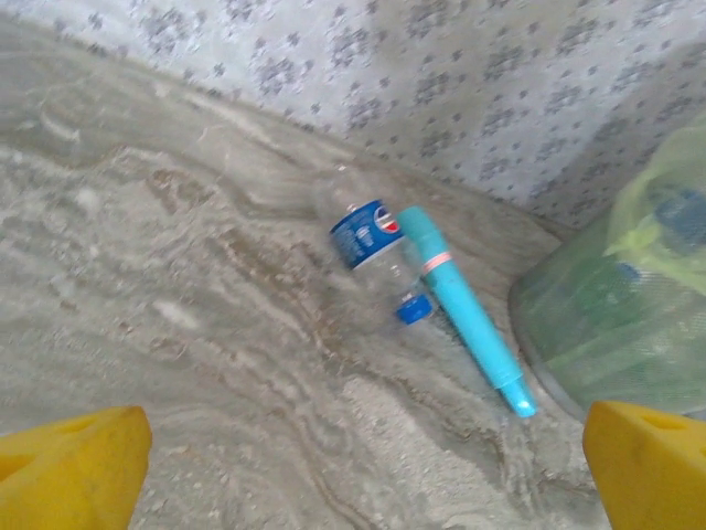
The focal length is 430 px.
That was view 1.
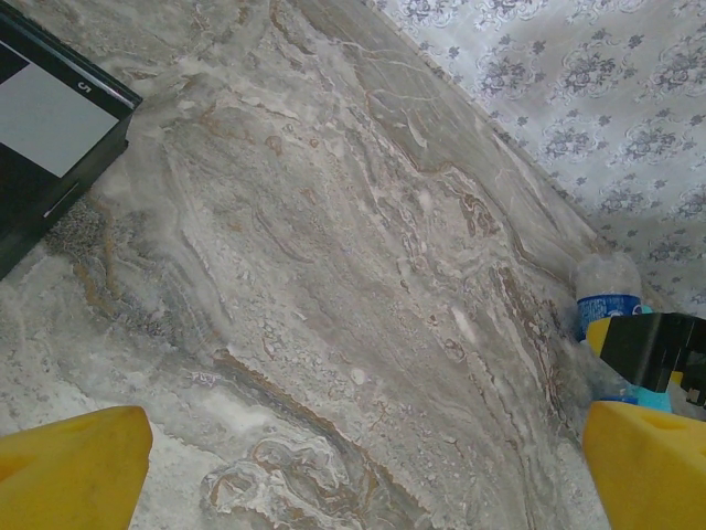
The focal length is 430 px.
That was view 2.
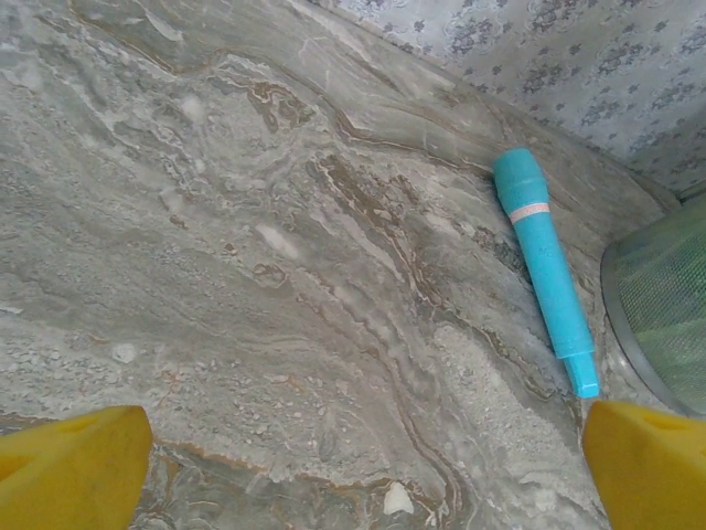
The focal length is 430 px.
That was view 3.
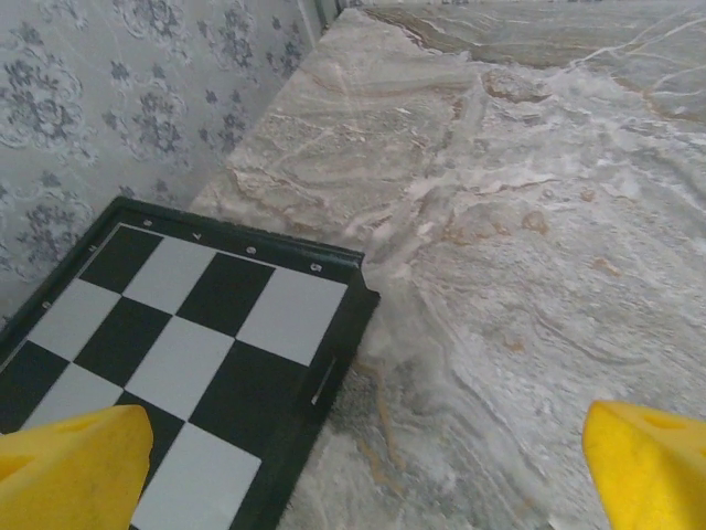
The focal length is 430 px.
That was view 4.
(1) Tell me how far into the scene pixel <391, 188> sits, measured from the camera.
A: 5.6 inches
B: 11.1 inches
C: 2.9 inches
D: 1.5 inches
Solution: B
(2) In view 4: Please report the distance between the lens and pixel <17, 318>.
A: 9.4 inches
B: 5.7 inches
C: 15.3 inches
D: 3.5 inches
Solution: A
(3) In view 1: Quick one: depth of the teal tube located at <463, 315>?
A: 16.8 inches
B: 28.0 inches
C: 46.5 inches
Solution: A
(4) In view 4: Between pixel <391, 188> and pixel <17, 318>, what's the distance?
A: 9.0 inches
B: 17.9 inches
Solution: A
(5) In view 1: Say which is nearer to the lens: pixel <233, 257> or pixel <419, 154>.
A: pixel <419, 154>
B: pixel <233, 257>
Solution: B
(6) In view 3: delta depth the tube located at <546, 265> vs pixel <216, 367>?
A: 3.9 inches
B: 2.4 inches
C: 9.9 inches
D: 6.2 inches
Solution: D
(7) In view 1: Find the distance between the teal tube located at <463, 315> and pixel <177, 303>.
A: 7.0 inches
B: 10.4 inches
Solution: B
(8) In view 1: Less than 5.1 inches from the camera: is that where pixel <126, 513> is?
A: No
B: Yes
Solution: B
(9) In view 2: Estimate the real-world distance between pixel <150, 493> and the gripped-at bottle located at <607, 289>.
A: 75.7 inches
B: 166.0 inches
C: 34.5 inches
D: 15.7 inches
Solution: D
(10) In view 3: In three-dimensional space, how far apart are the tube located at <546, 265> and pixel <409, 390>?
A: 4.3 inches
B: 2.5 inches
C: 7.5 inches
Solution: C
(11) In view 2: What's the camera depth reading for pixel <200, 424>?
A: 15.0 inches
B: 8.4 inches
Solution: B
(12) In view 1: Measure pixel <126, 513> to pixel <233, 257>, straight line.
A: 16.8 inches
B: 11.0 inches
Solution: B
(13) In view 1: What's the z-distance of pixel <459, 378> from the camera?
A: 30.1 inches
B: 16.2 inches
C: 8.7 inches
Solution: B
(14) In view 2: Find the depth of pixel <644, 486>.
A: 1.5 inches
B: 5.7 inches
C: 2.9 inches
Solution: C
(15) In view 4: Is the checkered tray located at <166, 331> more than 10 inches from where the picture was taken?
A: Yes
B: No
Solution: B
